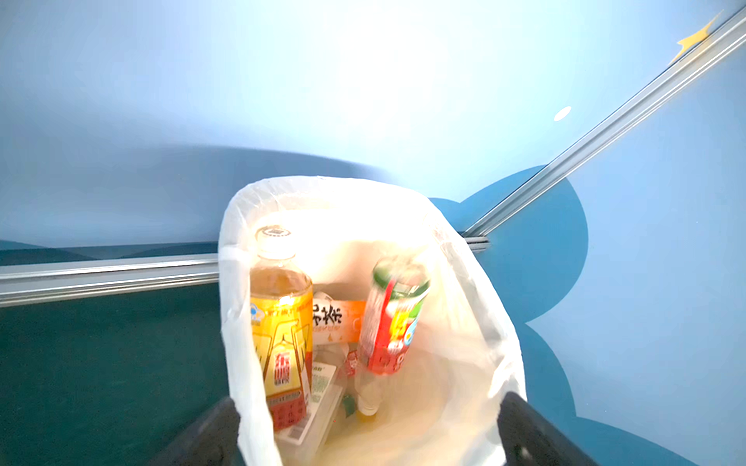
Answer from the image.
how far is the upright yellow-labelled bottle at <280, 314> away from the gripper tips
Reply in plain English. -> Close to 5.3 inches.
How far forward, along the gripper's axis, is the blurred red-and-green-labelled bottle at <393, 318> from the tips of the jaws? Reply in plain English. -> The blurred red-and-green-labelled bottle at <393, 318> is 5.2 inches ahead.
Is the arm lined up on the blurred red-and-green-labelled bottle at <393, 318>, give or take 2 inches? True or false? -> false
